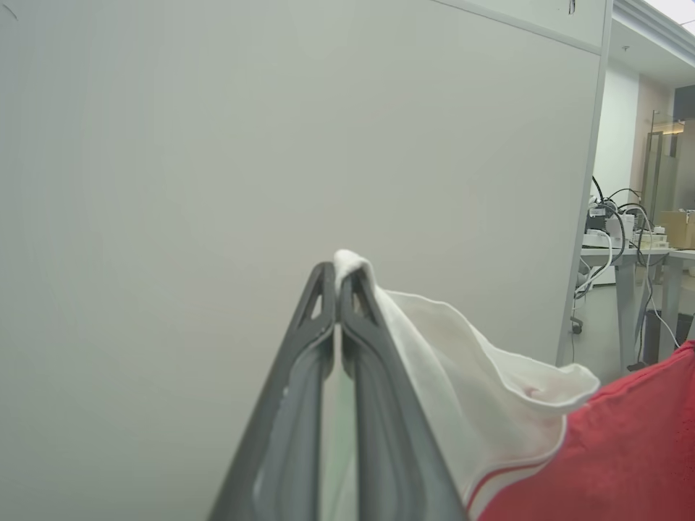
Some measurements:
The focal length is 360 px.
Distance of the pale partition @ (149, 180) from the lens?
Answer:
418 millimeters
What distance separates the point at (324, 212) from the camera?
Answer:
519 millimeters
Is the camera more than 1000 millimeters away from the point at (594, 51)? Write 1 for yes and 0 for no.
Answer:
0
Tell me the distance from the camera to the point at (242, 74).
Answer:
435 millimeters
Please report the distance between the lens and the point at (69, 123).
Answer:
372 millimeters
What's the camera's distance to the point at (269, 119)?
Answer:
460 millimeters
